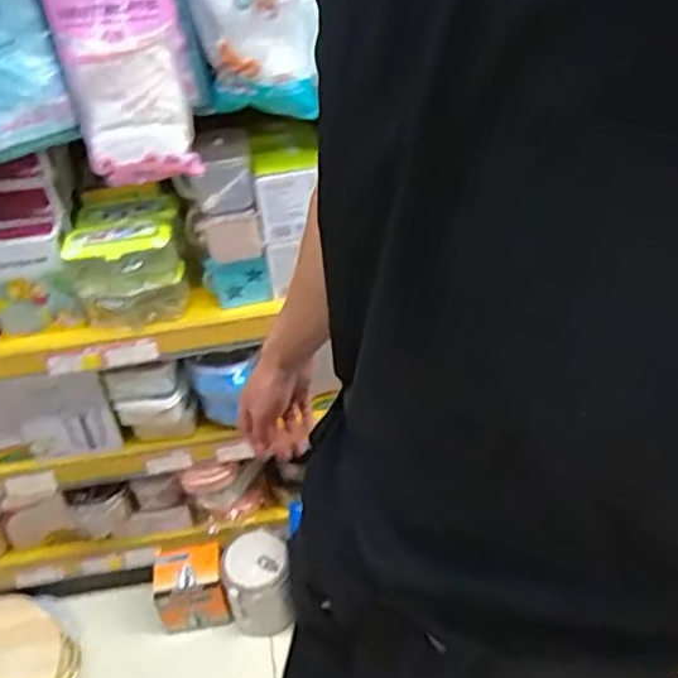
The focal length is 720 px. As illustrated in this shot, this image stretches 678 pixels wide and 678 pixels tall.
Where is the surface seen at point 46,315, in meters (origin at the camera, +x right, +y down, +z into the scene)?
(-0.483, -0.040, 1.156)

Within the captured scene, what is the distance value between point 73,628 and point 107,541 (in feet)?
0.59

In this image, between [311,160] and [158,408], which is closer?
[311,160]

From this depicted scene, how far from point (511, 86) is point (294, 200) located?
2.835 feet

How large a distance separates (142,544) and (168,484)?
0.15 metres

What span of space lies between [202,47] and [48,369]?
0.57m

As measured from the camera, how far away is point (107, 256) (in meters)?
1.06

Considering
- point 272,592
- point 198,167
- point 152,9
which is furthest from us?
point 272,592

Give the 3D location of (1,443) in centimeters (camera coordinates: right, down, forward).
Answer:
(-59.7, 18.5, 124.8)

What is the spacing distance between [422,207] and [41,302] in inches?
39.13

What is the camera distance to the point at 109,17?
2.883 ft

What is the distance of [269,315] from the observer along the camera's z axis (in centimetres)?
125.0

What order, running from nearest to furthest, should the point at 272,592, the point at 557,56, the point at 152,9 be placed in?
the point at 557,56, the point at 152,9, the point at 272,592

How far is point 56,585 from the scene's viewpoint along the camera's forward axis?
146.0cm

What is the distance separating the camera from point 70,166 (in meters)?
1.16

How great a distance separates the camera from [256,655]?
4.766ft

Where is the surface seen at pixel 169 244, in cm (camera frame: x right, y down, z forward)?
(-26.5, -14.8, 110.2)

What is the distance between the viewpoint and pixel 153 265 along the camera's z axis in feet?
3.62

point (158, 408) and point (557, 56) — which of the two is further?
point (158, 408)

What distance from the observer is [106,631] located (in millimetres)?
1436

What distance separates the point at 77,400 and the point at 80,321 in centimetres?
16.3

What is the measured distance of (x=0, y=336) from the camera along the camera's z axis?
46.26 inches

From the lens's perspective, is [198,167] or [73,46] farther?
[198,167]
